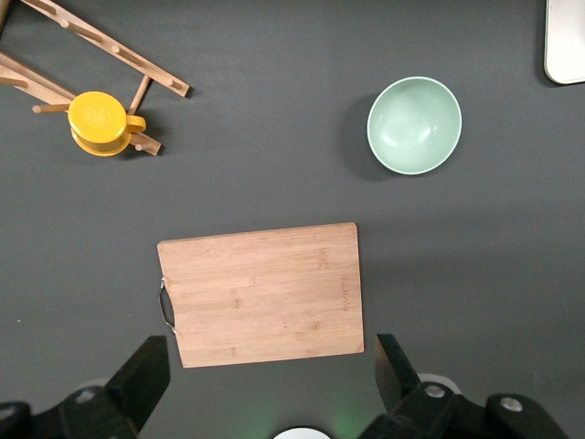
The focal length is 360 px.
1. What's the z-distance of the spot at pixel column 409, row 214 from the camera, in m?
0.581m.
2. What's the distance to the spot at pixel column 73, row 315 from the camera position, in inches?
24.5in.
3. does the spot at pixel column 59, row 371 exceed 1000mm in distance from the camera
No.
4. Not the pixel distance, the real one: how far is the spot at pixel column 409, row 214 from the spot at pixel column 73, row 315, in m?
0.610m.
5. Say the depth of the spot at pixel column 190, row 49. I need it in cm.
52.3cm.
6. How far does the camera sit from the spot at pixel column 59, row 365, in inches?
25.5in.
